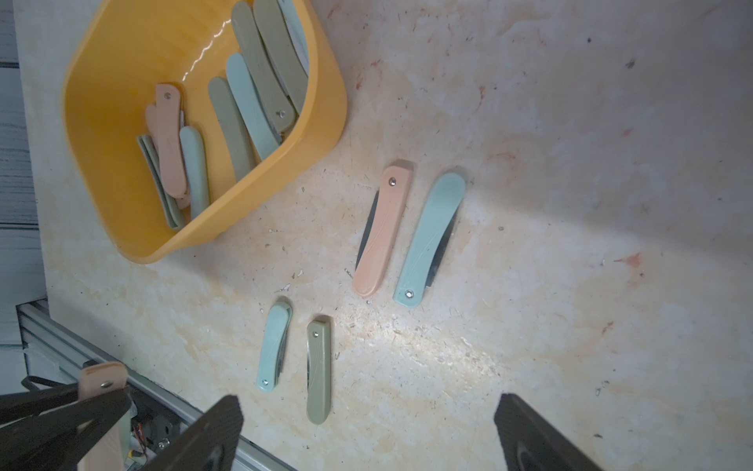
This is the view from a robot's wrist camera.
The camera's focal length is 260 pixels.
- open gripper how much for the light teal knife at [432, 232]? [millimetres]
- 24 millimetres wide.
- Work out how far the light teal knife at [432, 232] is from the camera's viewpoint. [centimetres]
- It's roughly 18.9 centimetres from the lens.
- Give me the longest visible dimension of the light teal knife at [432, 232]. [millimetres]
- Roughly 97 millimetres.
